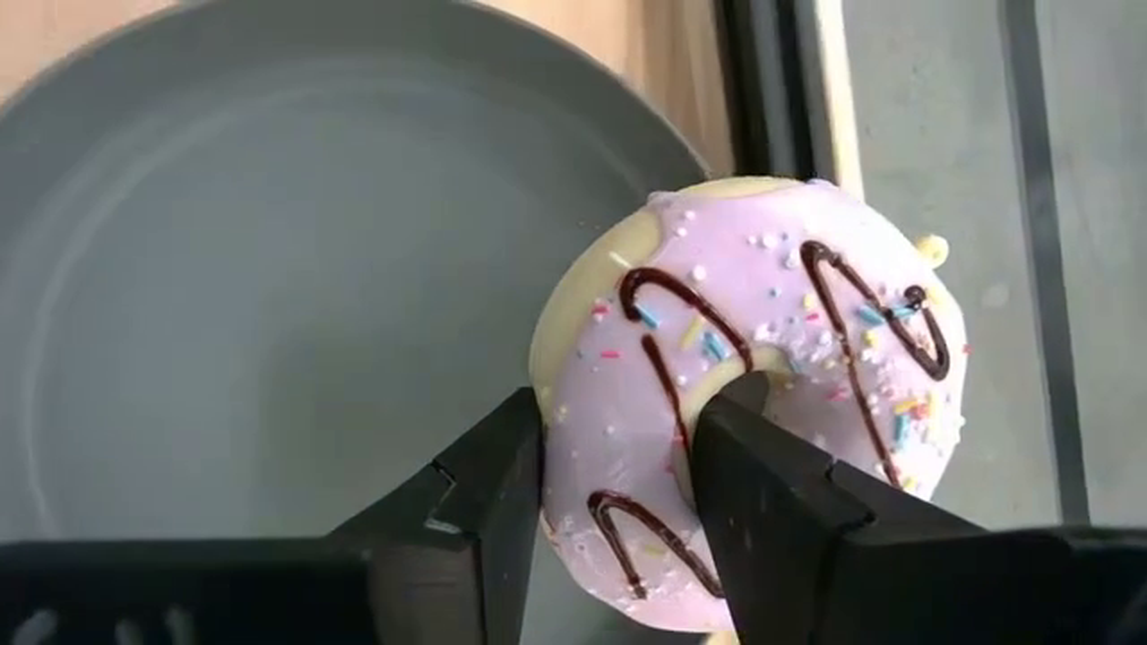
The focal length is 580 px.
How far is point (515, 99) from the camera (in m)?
0.15
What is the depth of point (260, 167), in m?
0.14
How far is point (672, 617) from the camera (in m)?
0.10
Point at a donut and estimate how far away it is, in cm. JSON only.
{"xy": [755, 276], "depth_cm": 8.9}
